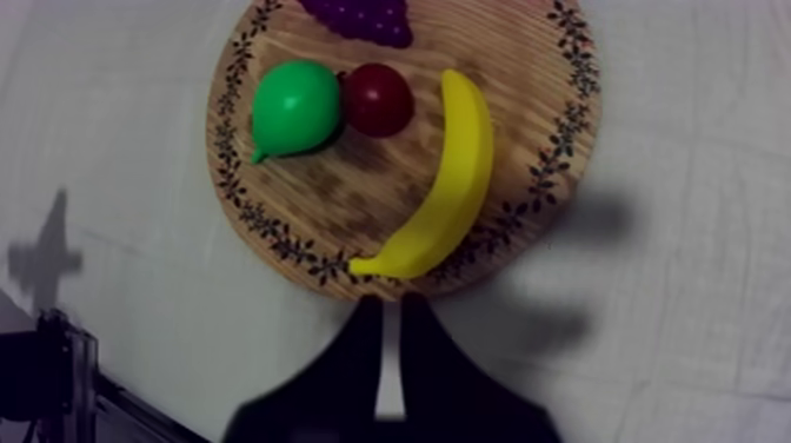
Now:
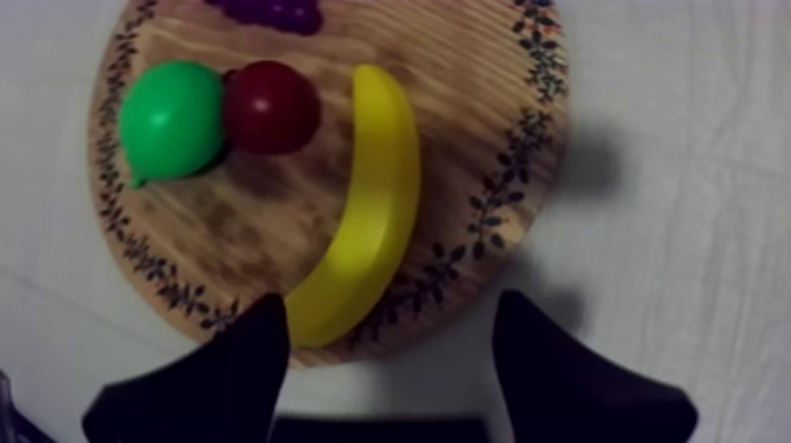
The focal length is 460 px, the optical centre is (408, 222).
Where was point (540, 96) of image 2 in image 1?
[580, 93]
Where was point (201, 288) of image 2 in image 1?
[311, 242]
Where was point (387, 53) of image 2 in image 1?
[465, 63]
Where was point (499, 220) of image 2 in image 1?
[552, 183]
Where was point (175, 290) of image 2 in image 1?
[287, 244]
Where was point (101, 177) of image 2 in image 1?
[220, 155]
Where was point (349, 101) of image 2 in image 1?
[437, 97]
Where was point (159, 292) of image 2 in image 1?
[272, 247]
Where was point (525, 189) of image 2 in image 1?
[570, 160]
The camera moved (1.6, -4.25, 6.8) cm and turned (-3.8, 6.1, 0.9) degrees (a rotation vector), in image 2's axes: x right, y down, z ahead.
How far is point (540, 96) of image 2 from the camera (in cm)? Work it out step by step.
In image 1: (580, 93)
Lens distortion: too large to triangulate
Depth by eye ≈ 21.0 cm
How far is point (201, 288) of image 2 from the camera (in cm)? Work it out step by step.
In image 1: (311, 242)
Lens distortion: too large to triangulate
Depth by eye ≈ 24.0 cm
